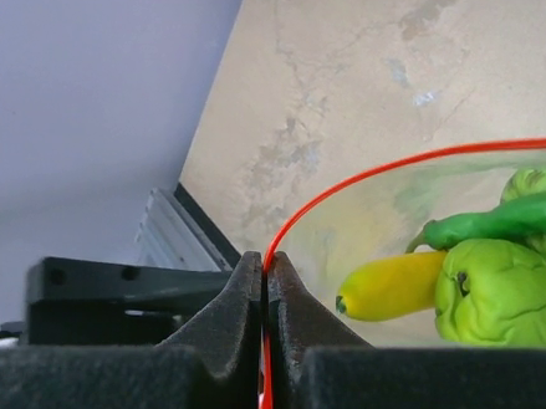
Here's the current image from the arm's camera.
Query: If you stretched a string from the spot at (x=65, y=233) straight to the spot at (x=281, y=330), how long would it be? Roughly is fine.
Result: 68 centimeters.
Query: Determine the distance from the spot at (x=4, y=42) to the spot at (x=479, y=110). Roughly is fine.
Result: 50 centimeters.
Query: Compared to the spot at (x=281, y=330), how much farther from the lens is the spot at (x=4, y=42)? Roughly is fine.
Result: 46 centimeters.
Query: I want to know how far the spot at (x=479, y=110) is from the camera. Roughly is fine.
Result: 37 centimeters.
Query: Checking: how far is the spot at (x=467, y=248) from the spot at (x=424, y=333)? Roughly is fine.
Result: 15 centimeters.
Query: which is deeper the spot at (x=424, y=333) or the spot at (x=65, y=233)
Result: The spot at (x=65, y=233).
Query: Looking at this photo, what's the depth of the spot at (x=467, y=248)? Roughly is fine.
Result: 26 centimeters.
